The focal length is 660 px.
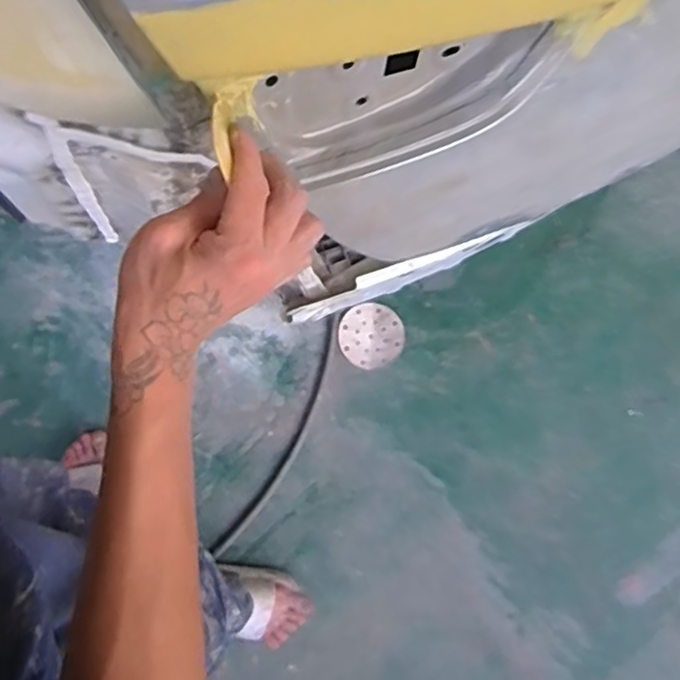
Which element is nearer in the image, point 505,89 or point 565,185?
point 505,89

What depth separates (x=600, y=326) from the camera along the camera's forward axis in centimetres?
148.6

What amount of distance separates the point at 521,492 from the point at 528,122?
103.5 cm

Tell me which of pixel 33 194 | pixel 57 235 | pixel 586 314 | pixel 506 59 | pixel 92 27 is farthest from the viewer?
pixel 586 314

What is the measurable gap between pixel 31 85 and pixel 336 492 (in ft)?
3.63

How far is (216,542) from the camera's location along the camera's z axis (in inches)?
52.19

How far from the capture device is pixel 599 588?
1371mm

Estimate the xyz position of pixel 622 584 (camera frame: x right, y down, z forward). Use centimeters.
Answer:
(55.0, 46.3, 139.5)

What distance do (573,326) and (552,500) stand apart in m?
0.38

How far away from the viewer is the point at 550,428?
1.43 meters

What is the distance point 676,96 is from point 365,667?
44.60 inches

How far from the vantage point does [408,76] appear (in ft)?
1.49

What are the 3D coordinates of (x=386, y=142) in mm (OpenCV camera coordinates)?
(34, -147, 470)

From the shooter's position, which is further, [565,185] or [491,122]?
[565,185]

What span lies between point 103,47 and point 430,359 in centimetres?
111.3

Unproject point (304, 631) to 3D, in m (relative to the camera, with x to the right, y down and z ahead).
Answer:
(-0.071, 0.536, 1.342)

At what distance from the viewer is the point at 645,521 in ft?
4.61

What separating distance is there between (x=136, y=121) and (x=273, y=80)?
9.6cm

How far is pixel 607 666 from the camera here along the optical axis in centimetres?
136.1

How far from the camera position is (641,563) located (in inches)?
56.29

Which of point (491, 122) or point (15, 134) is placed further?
point (15, 134)

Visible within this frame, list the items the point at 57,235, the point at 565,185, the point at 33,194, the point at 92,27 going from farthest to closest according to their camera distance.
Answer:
1. the point at 57,235
2. the point at 33,194
3. the point at 565,185
4. the point at 92,27

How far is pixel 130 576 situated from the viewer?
0.36 metres
